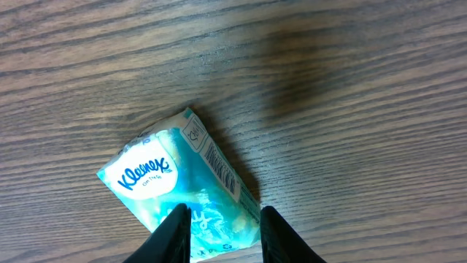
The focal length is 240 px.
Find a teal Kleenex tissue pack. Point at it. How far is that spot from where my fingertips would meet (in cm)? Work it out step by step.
Where the fingertips would meet: at (231, 217), depth ≈ 9.5 cm
Teal Kleenex tissue pack: at (169, 170), depth ≈ 10.2 cm
Ahead = object depth - fingertip depth = 10.2 - 9.5 = 0.7 cm
Right of the fingertips ≈ -2.7 cm
Down from the fingertips ≈ -1.7 cm
Total distance = sqrt(ahead^2 + right^2 + down^2) = sqrt(0.7^2 + (-2.7)^2 + (-1.7)^2) = 3.3 cm
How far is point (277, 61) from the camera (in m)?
0.104
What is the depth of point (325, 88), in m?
0.108
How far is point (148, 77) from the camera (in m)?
0.113
